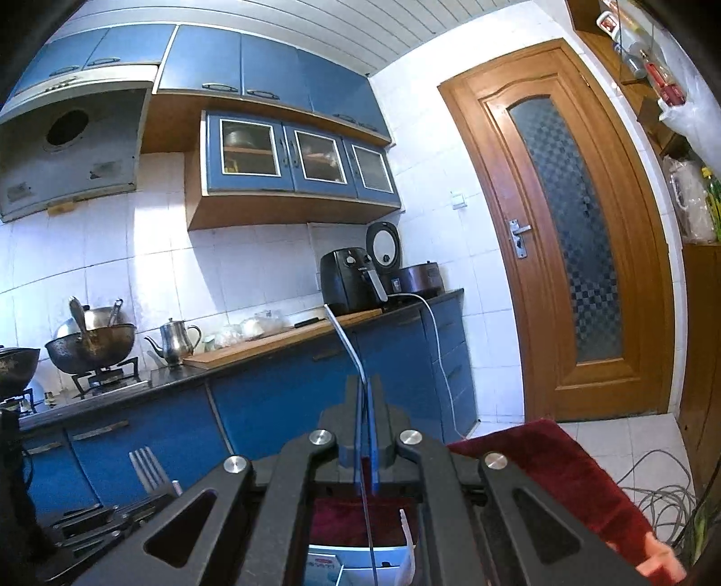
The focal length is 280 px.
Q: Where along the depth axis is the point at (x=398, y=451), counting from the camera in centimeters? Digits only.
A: 7.7
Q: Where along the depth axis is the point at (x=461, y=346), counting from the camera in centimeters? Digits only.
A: 135.2
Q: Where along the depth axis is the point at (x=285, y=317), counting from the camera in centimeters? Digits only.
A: 102.7
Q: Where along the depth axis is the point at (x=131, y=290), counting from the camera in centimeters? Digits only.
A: 77.3
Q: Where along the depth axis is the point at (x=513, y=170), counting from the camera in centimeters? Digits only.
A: 102.8
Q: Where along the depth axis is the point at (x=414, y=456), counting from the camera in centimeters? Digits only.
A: 7.2
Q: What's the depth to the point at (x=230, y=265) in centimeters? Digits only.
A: 108.6
